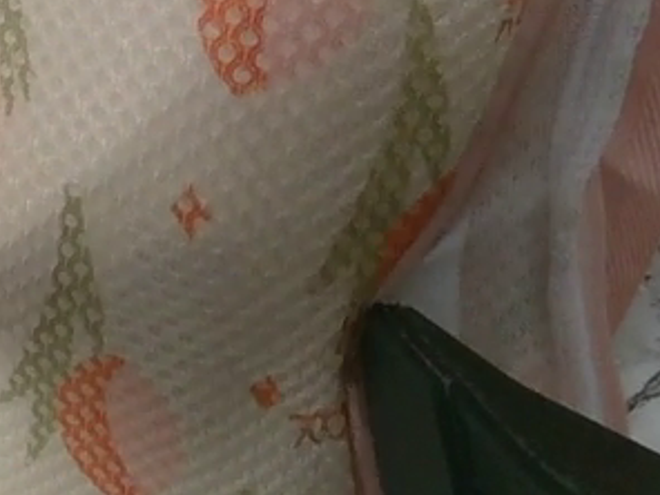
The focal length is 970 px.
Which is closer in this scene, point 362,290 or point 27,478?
point 362,290

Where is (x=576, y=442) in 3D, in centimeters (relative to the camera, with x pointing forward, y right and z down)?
(9.4, 2.2, 1.8)

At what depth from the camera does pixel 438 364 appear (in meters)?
0.120

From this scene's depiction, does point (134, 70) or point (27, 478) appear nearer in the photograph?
point (134, 70)

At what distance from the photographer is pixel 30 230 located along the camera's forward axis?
13.8 centimetres

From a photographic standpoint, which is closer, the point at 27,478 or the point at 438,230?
the point at 438,230

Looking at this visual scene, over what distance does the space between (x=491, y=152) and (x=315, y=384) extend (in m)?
0.042

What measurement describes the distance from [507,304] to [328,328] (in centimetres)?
2.6

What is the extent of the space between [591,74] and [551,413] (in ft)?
0.153

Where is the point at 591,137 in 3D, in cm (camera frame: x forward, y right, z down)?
(13.3, 3.4, -1.5)

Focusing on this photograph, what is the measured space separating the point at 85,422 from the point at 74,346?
1.4 cm

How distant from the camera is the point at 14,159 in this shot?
136 millimetres

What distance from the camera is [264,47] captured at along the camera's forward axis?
0.119m

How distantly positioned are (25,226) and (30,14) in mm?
31

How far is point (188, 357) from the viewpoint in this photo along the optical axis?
0.462 feet

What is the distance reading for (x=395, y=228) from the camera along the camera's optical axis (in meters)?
0.129

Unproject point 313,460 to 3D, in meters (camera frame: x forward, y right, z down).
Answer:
(0.147, -0.003, 0.032)

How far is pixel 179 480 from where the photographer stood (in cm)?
15.1

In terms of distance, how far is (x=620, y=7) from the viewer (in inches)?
4.83

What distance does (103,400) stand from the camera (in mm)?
147

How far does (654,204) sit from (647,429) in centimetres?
4.8
